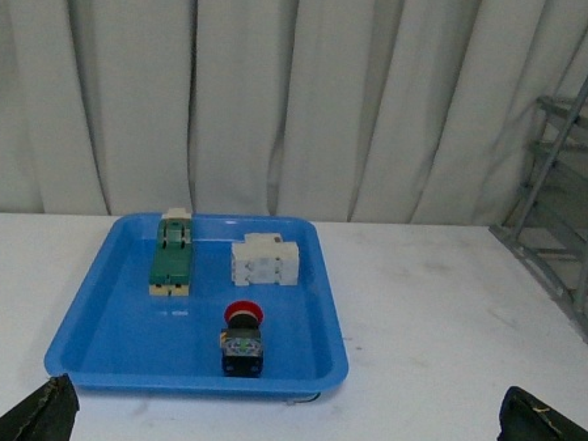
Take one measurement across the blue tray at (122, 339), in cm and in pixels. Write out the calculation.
Physical size ≈ 26.0 cm
Opposite edges: (75, 298), (334, 310)
Size in the image = sqrt((334 - 75)^2 + (310 - 298)^2) = 259 px
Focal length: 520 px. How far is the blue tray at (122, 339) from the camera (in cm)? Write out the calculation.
Depth = focal length * physical size / size in the image = 520 * 26.0 / 259 = 52.2 cm
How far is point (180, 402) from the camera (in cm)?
45.3
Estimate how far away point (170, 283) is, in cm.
57.3
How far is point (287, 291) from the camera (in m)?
0.599
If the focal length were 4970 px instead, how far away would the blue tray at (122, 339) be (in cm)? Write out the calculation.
Depth = focal length * physical size / size in the image = 4970 * 26.0 / 259 = 498.9 cm
